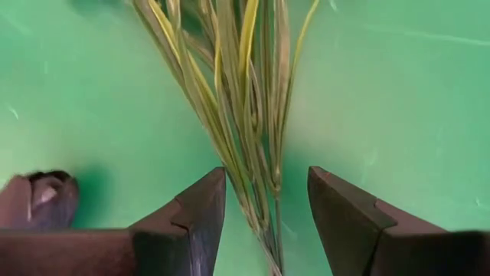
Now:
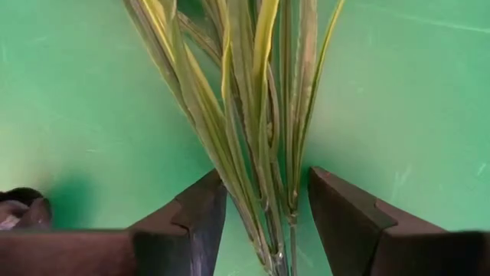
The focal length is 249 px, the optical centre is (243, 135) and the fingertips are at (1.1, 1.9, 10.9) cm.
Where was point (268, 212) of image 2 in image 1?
[255, 185]
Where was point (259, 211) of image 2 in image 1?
[248, 182]
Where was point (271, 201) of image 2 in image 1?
[257, 176]
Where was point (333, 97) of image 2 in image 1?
[309, 96]
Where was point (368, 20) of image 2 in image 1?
[336, 32]
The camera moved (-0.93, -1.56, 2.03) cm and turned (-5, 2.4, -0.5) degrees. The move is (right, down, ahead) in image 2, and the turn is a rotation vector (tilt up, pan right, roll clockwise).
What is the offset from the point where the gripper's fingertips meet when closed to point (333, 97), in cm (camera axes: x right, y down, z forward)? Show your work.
Same point in image 1: (309, 96)
Lens distortion: small
With the camera's turn undone = (309, 96) rotated by (5, -2.4, 0.5) degrees = (299, 74)
Shift in x = 299 - 333 = -34 px
Pixels from centre = 299 - 243 = 56 px
Depth = (focal length × move right - pixels from centre × move ahead) / shift = (249 × (-0.93) - 56 × 2.03) / (-34) = (-231.57 - 113.68) / (-34) = -345.25 / (-34) = 10.2 cm
Right of the camera = (x - centre x) × depth / focal length = (333 - 243) × 10.2 / 249 = 3.7 cm
Down from the camera = (y - centre y) × depth / focal length = (97 - 135) × 10.2 / 249 = -1.6 cm
Offset = (right, down, depth) - fingertips = (3.7, -1.6, 10.2) - (1.1, 1.9, 10.9) = (2.6, -3.5, -0.7) cm
Would closing now pinch that exact spot? no
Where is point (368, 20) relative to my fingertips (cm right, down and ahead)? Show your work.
Same point in image 1: (336, 32)
Lens distortion: small
With the camera's turn undone = (336, 32) rotated by (5, -2.4, 0.5) degrees = (329, 8)
Shift in x = 329 - 368 = -39 px
Pixels from centre = 329 - 243 = 86 px
Depth = (focal length × move right - pixels from centre × move ahead) / shift = (249 × (-0.93) - 86 × 2.03) / (-39) = (-231.57 - 174.58) / (-39) = -406.15 / (-39) = 10.4 cm
Right of the camera = (x - centre x) × depth / focal length = (368 - 243) × 10.4 / 249 = 5.2 cm
Down from the camera = (y - centre y) × depth / focal length = (20 - 135) × 10.4 / 249 = -4.8 cm
Offset = (right, down, depth) - fingertips = (5.2, -4.8, 10.4) - (1.1, 1.9, 10.9) = (4.1, -6.7, -0.5) cm
Would closing now pinch that exact spot? no
